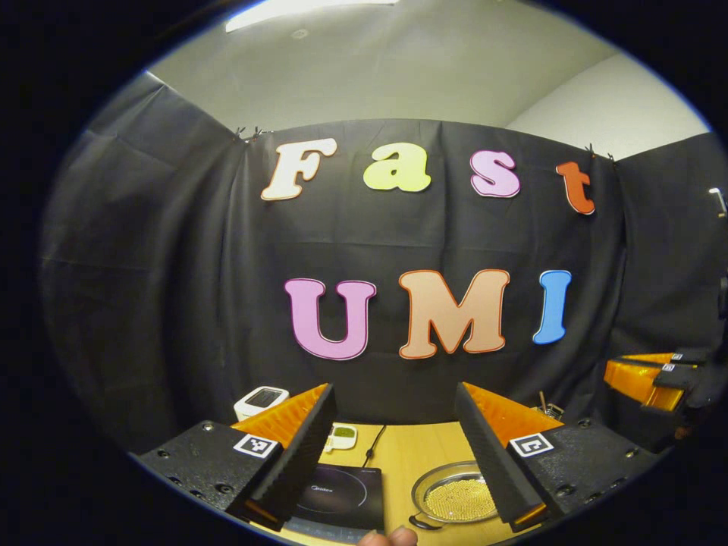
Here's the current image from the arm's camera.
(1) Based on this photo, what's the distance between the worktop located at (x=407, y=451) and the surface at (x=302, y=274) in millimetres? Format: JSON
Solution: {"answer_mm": 721}
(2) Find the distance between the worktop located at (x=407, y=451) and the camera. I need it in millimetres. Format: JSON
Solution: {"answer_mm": 534}
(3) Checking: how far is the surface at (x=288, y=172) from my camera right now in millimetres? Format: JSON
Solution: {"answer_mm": 812}
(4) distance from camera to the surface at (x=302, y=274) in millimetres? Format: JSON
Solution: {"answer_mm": 764}
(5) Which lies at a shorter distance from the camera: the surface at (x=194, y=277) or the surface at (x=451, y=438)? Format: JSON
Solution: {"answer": "surface at (x=451, y=438)"}
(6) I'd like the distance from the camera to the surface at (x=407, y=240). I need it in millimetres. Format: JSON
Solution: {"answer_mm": 703}
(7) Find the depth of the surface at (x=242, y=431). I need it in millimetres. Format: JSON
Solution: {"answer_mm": 70}
